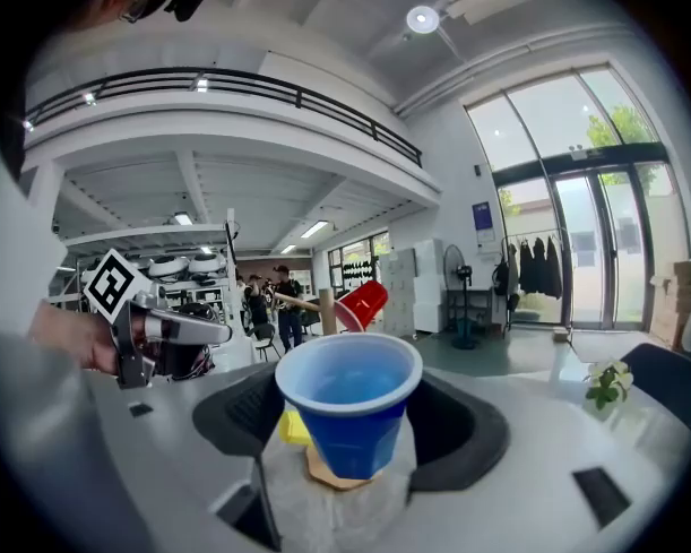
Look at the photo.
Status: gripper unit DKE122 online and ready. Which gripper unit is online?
The gripper unit online is DKE122.
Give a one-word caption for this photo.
Workshop
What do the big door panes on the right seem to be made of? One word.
Glass
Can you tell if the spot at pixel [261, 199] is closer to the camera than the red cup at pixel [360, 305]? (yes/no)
No
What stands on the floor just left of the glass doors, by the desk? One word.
Fan
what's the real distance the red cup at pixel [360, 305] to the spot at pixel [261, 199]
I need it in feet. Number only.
10.6
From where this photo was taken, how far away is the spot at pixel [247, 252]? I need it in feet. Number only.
16.3
